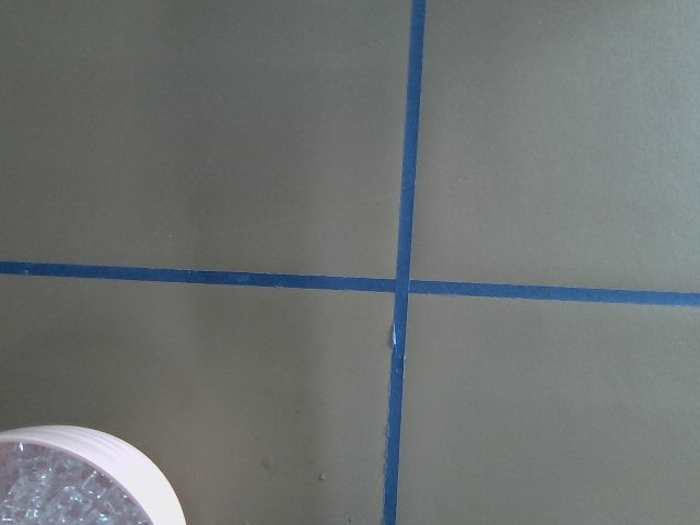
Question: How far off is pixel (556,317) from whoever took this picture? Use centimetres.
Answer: 38.1 cm

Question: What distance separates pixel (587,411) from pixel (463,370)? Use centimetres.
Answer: 10.0 cm

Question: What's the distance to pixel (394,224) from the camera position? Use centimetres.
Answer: 38.1 cm

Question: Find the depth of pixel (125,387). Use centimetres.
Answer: 39.3 cm

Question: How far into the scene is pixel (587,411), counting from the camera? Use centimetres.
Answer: 38.4 cm

